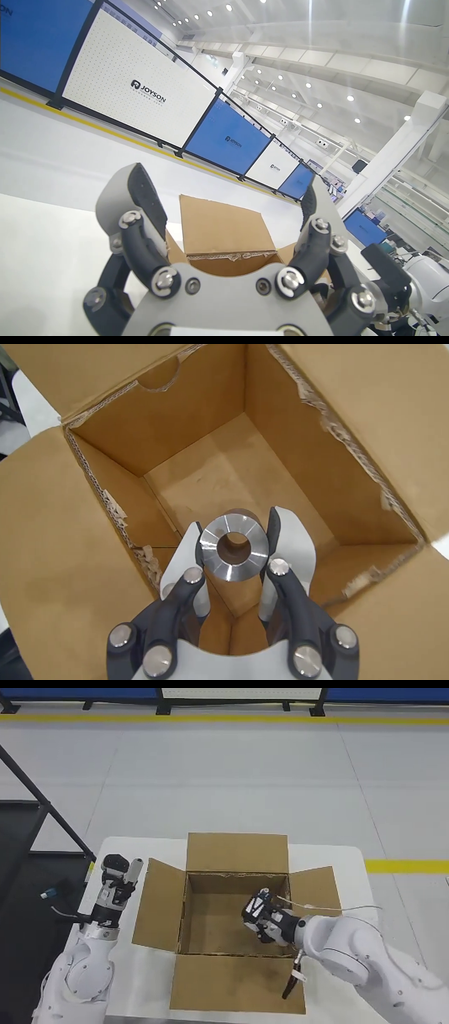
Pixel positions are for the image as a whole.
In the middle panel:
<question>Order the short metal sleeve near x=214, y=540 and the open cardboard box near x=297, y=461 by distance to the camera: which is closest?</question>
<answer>The short metal sleeve.</answer>
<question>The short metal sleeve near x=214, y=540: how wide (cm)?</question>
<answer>3.8 cm.</answer>
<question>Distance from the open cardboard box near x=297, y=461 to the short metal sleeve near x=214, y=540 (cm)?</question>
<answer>23.7 cm.</answer>
